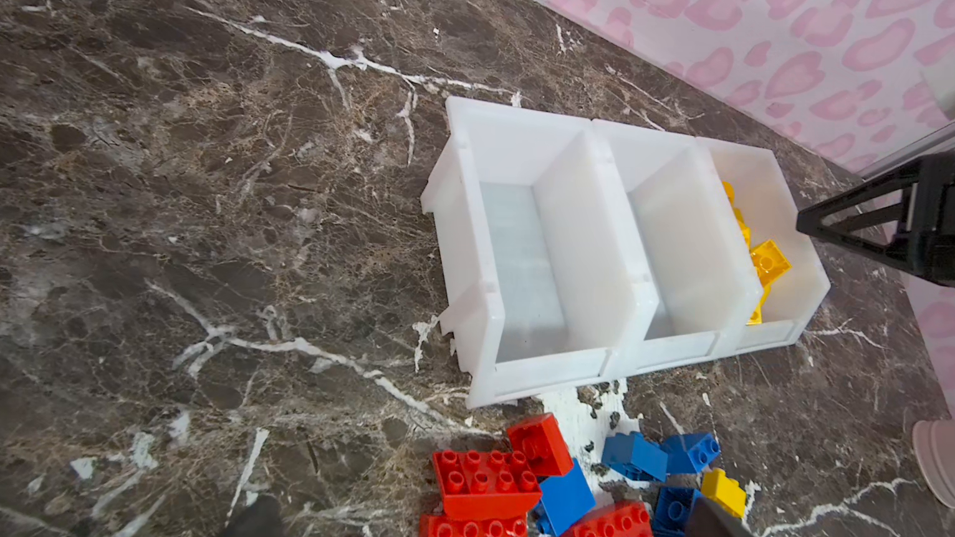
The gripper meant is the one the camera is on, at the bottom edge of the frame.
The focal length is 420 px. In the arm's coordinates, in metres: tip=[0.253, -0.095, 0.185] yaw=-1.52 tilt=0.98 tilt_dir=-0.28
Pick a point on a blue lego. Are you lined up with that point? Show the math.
Blue lego: at (634, 454)
Spot straight below the gripper: (348, 499)
Offset right in the picture ≈ 0.186 m
Offset up in the picture ≈ 0.025 m
Picture right, in the arm's axes = (cos(yaw), sin(yaw)) = (cos(-1.52), sin(-1.52)) = (0.051, -0.999)
Picture up, in the arm's axes = (-sin(yaw), cos(yaw)) = (0.999, 0.051)
Move = offset right × picture right + offset up × picture up = 0.186 × (0.051, -0.999) + 0.025 × (0.999, 0.051) = (0.034, -0.185) m
New position = tip + move = (0.253, -0.095) + (0.034, -0.185) = (0.287, -0.280) m
Length of the move = √(0.034² + (-0.185)²) = 0.188 m
Lined up (within 0.02 m)? 0.188 ≥ 0.02, so no
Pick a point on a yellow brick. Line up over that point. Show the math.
Yellow brick: at (714, 480)
Spot straight below the gripper: (348, 499)
Offset right in the picture ≈ 0.285 m
Offset up in the picture ≈ 0.010 m
Picture right, in the arm's axes = (cos(yaw), sin(yaw)) = (cos(-1.52), sin(-1.52)) = (0.051, -0.999)
Picture up, in the arm's axes = (-sin(yaw), cos(yaw)) = (0.999, 0.051)
Move = offset right × picture right + offset up × picture up = 0.285 × (0.051, -0.999) + 0.010 × (0.999, 0.051) = (0.025, -0.284) m
New position = tip + move = (0.253, -0.095) + (0.025, -0.284) = (0.278, -0.379) m
Length of the move = √(0.025² + (-0.284)²) = 0.285 m
Lined up already (within 0.02 m)? 0.285 ≥ 0.02, so no
